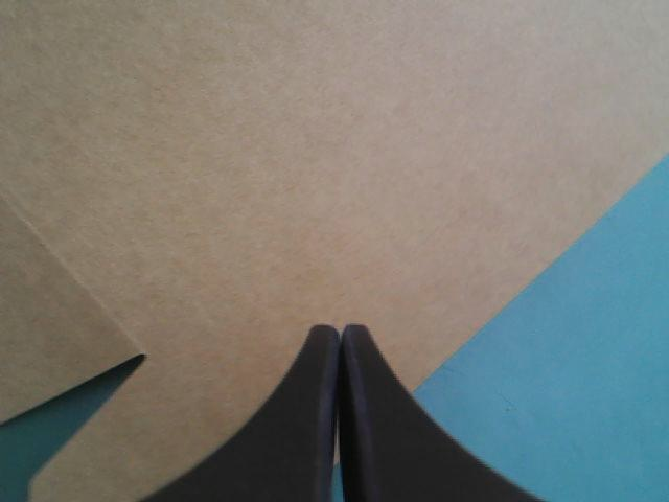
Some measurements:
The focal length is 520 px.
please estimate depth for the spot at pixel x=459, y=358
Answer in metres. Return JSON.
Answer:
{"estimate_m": 0.300}
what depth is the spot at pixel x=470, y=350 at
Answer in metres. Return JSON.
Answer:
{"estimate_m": 0.302}
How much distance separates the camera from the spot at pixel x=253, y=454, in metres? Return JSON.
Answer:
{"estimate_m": 0.070}
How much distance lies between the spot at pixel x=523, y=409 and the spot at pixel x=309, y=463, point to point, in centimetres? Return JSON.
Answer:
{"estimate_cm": 26.3}
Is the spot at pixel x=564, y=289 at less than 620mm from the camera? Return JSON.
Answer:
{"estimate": true}
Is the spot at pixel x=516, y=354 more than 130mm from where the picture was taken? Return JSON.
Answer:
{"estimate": true}
